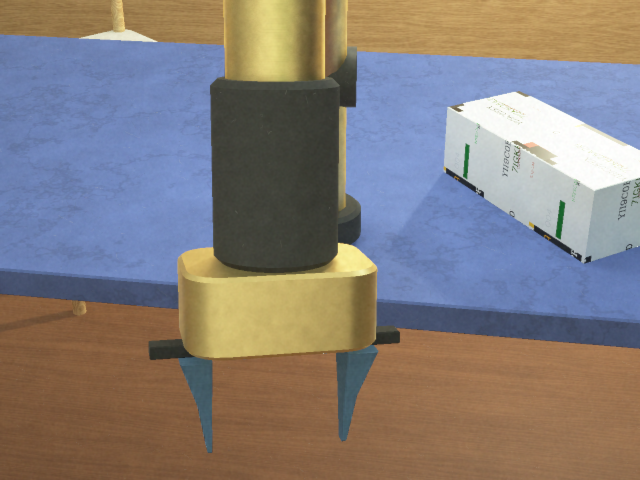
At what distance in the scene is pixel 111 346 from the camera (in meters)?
2.06

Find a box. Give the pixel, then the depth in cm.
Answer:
[548, 172], 96.1 cm

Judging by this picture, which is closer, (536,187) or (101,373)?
(536,187)

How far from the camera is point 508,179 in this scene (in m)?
1.02

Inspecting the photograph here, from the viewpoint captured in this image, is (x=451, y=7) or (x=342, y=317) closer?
(x=342, y=317)

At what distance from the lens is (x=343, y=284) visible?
42.1cm

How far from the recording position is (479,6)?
339.8 centimetres

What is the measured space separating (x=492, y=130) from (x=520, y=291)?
0.20 metres

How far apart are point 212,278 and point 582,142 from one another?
67.5 centimetres

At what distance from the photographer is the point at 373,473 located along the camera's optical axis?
1.72m

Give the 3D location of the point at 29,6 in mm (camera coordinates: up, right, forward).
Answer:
(826, -1028, 3516)

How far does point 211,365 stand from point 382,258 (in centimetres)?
53.7

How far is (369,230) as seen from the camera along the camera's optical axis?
39.66 inches

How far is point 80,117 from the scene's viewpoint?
1.27 m

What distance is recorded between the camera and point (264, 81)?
40.5 centimetres

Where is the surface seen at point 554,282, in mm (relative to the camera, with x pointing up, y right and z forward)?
(-39, 217, 919)

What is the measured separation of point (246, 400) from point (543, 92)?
873 millimetres

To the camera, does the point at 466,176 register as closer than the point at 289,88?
No
